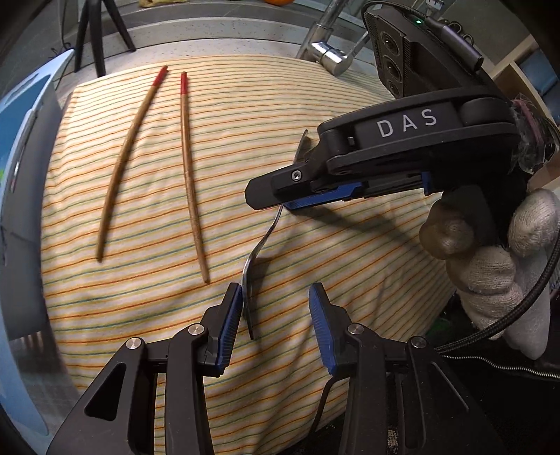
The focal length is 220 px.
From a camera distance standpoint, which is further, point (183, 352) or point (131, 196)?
point (131, 196)

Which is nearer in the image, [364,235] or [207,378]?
[207,378]

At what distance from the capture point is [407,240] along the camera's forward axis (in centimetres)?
19.5

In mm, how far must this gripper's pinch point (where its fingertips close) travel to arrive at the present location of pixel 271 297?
12

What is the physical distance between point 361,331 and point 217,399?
0.10m

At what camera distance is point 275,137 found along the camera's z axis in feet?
0.61

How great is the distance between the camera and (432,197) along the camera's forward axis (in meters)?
0.24

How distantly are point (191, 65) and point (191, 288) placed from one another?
0.825ft

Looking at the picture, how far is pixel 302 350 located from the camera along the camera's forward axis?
13.4cm

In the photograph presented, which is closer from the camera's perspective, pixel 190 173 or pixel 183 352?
pixel 183 352

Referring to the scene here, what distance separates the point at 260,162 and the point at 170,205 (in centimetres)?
8.1

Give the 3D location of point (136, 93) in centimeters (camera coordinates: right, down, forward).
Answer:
(-14.6, -14.6, 15.4)

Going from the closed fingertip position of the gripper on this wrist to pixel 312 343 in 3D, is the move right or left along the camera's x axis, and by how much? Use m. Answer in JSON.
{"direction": "right", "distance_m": 0.026}

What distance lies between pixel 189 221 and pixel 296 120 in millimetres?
148

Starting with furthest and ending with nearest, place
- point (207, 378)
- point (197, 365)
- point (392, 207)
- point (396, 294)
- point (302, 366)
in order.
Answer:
point (392, 207)
point (396, 294)
point (302, 366)
point (207, 378)
point (197, 365)

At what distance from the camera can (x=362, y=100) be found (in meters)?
0.26

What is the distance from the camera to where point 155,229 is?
0.13 meters

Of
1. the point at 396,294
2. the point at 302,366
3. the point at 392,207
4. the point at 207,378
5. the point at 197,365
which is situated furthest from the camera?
the point at 392,207

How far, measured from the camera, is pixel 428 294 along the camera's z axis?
19.1 cm

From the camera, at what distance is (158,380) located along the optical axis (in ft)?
0.32

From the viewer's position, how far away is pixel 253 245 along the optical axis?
149 mm

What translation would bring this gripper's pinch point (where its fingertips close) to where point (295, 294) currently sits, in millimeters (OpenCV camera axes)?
(13, 8, 14)

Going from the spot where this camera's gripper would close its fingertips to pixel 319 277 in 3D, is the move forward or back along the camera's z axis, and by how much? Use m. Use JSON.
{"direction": "forward", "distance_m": 0.024}

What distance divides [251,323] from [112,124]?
0.687 ft

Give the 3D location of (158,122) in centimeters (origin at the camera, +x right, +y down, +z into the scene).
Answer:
(-10.5, -9.9, 15.3)

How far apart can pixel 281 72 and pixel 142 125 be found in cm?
18.8

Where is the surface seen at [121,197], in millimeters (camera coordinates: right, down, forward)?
(-114, -26, 128)
